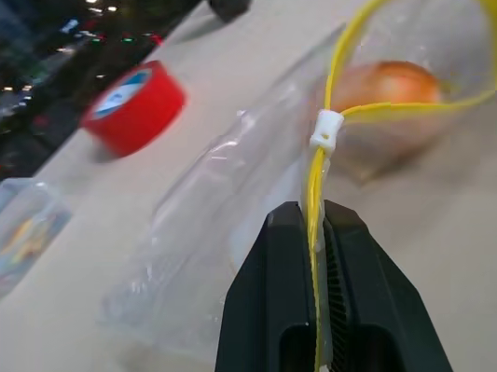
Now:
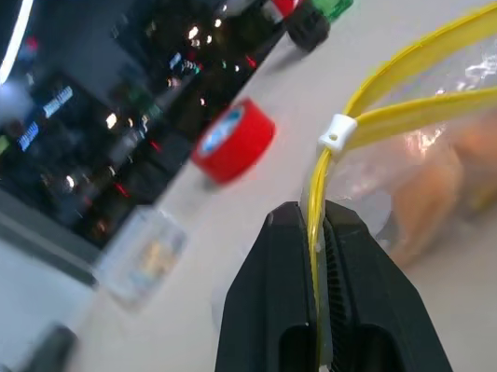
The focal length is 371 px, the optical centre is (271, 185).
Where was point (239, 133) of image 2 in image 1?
[143, 99]
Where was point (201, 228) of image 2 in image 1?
[90, 204]
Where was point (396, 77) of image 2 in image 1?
moved
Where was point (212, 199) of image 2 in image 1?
[105, 172]
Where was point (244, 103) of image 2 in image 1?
[152, 67]
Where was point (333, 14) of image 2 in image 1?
out of view
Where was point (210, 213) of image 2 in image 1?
[102, 188]
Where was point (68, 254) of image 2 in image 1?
out of view
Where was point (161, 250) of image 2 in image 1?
[35, 228]
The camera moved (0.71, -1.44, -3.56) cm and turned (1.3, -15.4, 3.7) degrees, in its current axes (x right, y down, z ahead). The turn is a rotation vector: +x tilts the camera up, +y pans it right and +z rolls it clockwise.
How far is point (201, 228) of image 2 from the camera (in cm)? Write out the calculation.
Same point in image 1: (90, 204)
Lens distortion: small
Corrected for the turn = (90, 204) rotated by (-1.3, 15.4, -3.7) degrees = (203, 218)
Parallax in y = 218 − 228 = -10 px
Pixels from centre = 218 − 185 = 33 px
Depth = (focal length × move down − pixels from centre × move ahead) ÷ parallax = (371 × (-1.44) − 33 × (-3.56)) ÷ (-10) = (-534.24 − (-117.48)) ÷ (-10) = -416.76 ÷ (-10) = 41.7 cm
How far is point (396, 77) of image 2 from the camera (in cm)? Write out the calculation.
Same point in image 1: it moved, so can't triangulate
Estimated depth ≈ 9.4 cm
